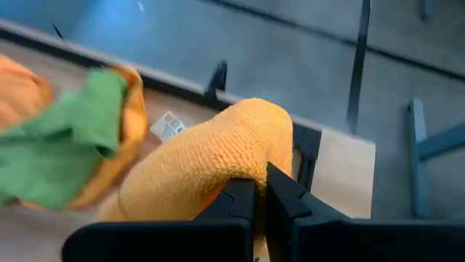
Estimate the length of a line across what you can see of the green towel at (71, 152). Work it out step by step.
Real span ≈ 11.9 cm
Opposite edges: (43, 113), (89, 177)
Span in the image = √((89 − 43)² + (177 − 113)²) = 79 px
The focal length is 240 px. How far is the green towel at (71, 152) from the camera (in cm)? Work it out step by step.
Depth = focal length × real span / span in the image = 240 × 11.9 / 79 = 36.2 cm
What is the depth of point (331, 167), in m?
0.416
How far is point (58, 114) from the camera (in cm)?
34.2
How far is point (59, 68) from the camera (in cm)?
44.8
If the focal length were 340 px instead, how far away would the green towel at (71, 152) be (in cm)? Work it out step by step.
Depth = focal length × real span / span in the image = 340 × 11.9 / 79 = 51.2 cm
